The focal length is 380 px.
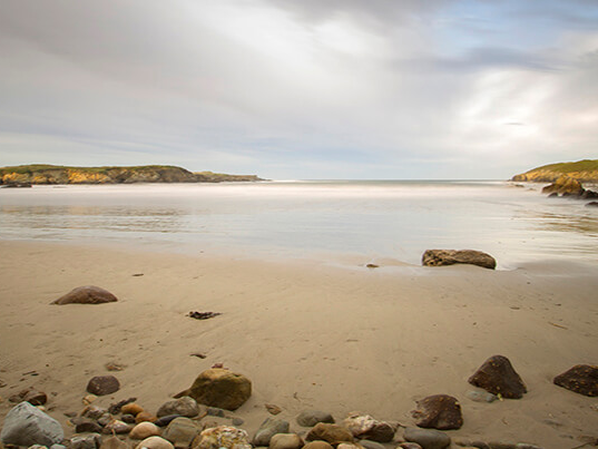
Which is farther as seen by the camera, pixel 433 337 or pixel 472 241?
pixel 472 241

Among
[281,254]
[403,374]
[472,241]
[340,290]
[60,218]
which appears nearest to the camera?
[403,374]

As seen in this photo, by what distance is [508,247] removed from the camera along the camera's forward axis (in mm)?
12601

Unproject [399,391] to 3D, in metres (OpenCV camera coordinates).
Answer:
(0.90, 1.52, 3.49)

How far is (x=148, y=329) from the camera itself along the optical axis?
4.95 meters

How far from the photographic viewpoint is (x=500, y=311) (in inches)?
233

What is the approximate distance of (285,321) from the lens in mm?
5355

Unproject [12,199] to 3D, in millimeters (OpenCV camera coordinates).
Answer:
(-28967, -2457, 37644)

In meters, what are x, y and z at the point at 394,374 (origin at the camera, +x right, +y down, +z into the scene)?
(0.94, 1.49, 3.81)

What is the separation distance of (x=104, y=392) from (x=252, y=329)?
2053 mm

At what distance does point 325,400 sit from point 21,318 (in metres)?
4.57

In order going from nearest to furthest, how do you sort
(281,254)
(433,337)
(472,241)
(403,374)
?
(403,374)
(433,337)
(281,254)
(472,241)

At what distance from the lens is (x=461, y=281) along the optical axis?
308 inches

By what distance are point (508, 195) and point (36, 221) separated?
179 feet

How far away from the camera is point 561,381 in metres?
3.61

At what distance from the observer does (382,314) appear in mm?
5674

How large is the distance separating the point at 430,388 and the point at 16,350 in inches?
174

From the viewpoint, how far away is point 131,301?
243 inches

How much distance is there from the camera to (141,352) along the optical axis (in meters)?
4.22

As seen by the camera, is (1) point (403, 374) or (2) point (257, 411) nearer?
(2) point (257, 411)

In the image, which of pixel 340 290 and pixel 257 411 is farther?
pixel 340 290

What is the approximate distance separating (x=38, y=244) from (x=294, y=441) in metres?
12.9

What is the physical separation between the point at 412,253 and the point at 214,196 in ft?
128
